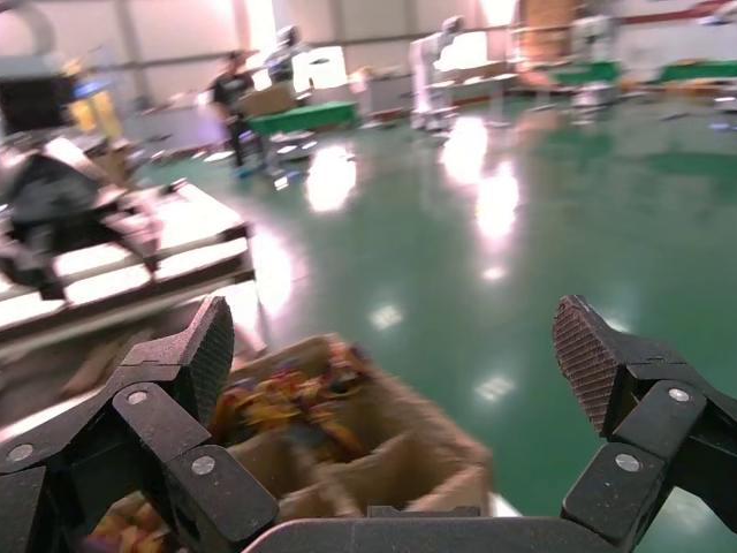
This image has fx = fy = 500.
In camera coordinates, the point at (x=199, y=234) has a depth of 118.8 cm.
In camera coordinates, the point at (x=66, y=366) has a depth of 148.2 cm.
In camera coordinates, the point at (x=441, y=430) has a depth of 42.4 cm.
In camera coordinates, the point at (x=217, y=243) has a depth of 121.0 cm.
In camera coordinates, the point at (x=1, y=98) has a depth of 37.3 cm.
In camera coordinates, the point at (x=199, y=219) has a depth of 129.1 cm.
